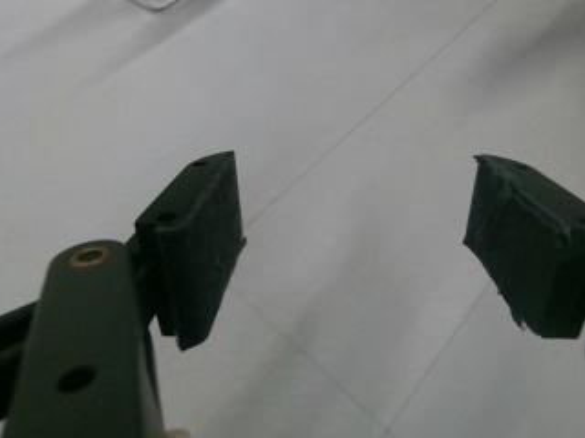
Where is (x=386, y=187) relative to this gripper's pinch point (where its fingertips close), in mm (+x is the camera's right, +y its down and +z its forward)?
(28, -10, 71)

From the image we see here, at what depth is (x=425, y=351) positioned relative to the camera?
0.461 feet

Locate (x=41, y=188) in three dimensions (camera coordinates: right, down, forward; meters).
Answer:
(-0.116, -0.014, 0.195)

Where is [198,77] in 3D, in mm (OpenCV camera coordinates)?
(-51, -78, 224)

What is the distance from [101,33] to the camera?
25.1 centimetres

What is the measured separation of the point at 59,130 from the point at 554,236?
22.5cm

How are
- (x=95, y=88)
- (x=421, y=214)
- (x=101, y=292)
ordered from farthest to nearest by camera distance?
(x=95, y=88), (x=421, y=214), (x=101, y=292)

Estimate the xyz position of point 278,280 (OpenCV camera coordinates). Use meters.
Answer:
(-0.005, 0.025, 0.161)

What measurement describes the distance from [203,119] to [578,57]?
0.691 ft

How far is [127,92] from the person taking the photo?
8.79 inches

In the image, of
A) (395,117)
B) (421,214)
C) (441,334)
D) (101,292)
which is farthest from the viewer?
(395,117)

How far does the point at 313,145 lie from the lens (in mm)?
194

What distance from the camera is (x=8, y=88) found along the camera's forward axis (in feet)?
0.762

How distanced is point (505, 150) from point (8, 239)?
0.749 ft

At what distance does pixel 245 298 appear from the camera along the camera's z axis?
15.8cm

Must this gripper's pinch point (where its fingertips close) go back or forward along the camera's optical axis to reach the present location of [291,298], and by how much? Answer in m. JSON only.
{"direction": "forward", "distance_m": 0.050}

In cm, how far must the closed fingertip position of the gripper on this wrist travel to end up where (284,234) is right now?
6.8

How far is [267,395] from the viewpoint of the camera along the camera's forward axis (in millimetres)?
140

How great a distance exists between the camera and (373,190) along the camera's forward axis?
0.177 m

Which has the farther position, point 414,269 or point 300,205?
point 300,205

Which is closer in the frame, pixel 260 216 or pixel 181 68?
pixel 260 216

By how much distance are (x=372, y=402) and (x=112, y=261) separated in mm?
100

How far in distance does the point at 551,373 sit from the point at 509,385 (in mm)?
16

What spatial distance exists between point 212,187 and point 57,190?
0.448 feet

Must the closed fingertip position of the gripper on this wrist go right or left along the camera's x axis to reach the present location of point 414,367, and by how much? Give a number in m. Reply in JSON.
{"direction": "right", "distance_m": 0.029}

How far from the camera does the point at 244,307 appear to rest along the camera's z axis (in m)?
0.157

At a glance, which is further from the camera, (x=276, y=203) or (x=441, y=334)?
(x=276, y=203)
